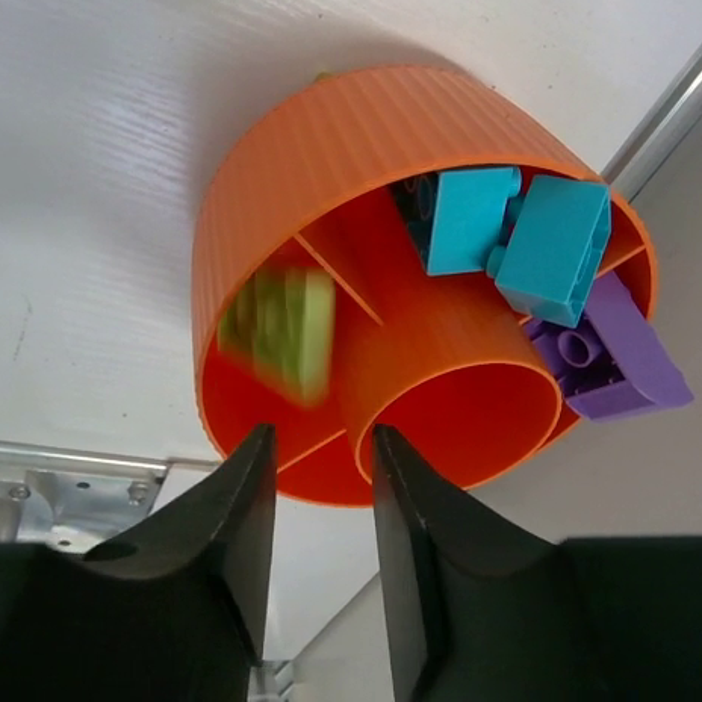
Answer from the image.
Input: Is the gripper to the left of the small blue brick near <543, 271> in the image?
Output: Yes.
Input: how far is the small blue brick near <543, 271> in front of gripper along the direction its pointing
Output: 3.1 centimeters.
